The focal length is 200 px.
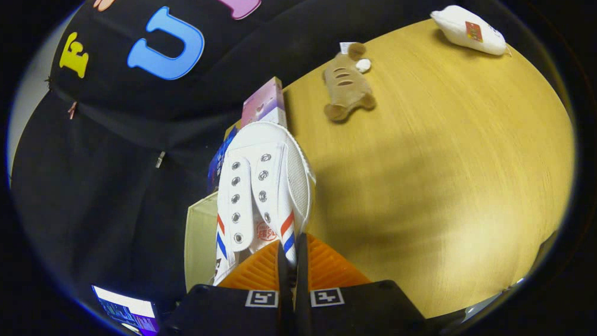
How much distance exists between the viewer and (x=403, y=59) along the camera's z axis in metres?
0.370

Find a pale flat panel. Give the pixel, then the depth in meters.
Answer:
(201, 242), 0.410 meters

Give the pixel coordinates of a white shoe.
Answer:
(263, 188)

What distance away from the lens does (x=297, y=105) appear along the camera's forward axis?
591mm

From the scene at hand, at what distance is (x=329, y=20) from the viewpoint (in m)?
0.452

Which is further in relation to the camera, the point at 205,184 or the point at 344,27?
the point at 205,184

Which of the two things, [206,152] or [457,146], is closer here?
[457,146]

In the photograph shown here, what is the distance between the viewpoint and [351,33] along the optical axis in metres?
0.494

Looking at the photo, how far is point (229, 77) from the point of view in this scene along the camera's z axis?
670 mm

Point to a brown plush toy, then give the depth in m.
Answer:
(347, 86), 0.386 m

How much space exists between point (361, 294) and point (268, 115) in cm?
48.3

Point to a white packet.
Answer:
(468, 30)

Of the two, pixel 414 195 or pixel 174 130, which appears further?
pixel 174 130

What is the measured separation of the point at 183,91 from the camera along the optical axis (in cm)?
70.3

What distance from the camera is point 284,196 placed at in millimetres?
140

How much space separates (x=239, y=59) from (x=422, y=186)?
72.4cm

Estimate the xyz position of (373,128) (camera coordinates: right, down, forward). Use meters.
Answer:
(0.156, -0.091, 0.374)

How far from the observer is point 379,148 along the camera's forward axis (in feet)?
1.151

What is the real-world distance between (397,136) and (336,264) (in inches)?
12.34

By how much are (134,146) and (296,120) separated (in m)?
1.004

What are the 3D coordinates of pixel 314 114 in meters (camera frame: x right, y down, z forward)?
(0.045, -0.167, 0.516)

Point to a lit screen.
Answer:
(126, 310)
